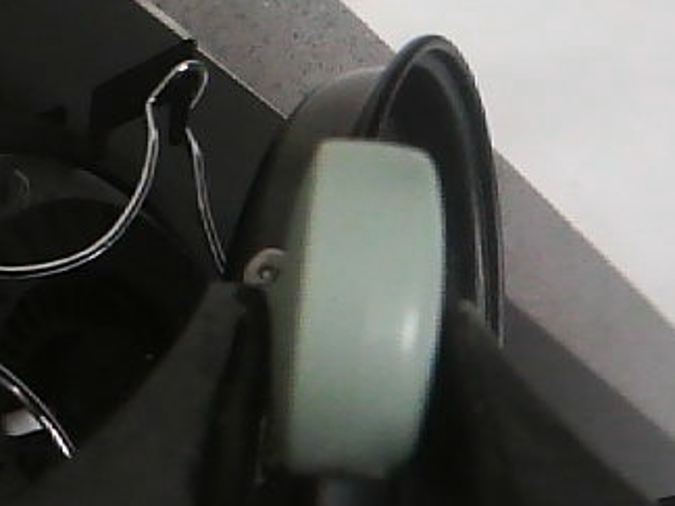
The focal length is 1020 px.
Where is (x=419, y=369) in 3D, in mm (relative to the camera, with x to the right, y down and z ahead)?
(8, 12, 106)

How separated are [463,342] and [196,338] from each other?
0.028 metres

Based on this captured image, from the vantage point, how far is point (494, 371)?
103 millimetres

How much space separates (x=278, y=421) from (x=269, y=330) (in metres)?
0.012

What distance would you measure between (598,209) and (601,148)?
69 millimetres

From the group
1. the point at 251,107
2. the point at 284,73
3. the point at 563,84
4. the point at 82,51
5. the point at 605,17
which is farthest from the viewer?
the point at 563,84

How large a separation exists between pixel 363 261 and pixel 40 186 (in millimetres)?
234

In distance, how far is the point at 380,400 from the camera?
0.349 ft

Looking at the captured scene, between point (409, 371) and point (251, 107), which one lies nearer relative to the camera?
point (409, 371)

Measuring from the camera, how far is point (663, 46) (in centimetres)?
54.7

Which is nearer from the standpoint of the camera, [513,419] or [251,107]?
[513,419]

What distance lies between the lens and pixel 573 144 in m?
0.630

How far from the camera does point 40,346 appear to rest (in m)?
0.290

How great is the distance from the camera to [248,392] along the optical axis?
107 millimetres

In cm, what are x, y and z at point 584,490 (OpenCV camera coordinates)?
(1.9, 1.8, 8.1)

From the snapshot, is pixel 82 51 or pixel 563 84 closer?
pixel 82 51

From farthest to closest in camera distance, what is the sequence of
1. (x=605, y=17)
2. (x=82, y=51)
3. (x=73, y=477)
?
(x=605, y=17) → (x=82, y=51) → (x=73, y=477)

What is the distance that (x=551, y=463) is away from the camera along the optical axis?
0.279 ft

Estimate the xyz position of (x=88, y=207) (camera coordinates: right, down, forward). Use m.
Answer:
(-0.078, -0.015, 0.323)

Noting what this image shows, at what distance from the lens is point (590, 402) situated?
666 millimetres

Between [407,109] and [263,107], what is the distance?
22.6 centimetres

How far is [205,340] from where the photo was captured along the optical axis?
0.355ft

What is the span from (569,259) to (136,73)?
0.439 meters
